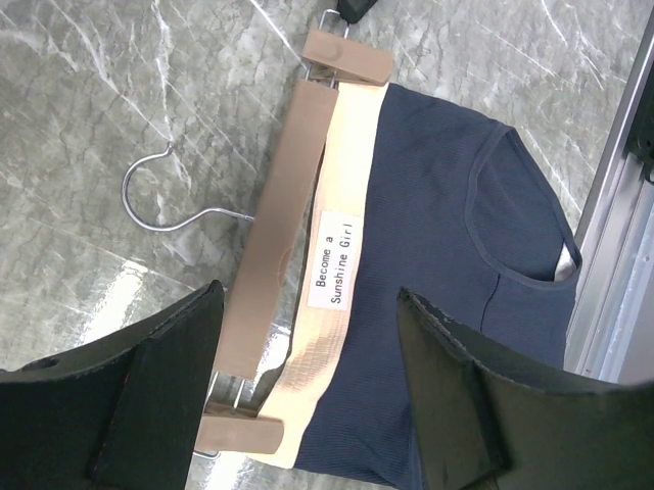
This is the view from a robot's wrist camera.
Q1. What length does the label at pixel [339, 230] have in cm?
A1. 6.5

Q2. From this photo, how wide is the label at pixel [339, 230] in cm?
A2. 2.7

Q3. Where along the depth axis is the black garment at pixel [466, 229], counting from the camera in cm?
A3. 30.5

